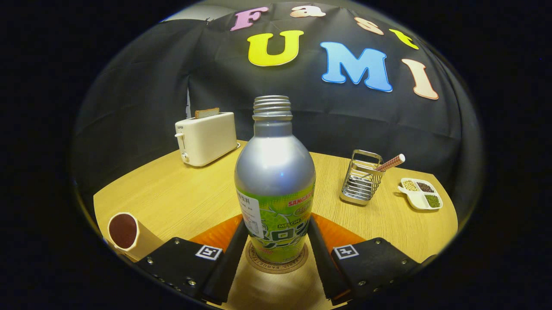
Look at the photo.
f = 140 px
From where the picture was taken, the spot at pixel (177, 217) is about 21.1 cm away.
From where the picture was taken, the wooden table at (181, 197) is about 26.7 cm away.
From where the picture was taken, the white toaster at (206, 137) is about 39.1 cm away.
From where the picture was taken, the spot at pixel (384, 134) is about 45.8 cm away.
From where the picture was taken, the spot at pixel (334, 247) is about 7.2 cm away.
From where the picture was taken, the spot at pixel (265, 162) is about 8.3 cm away.
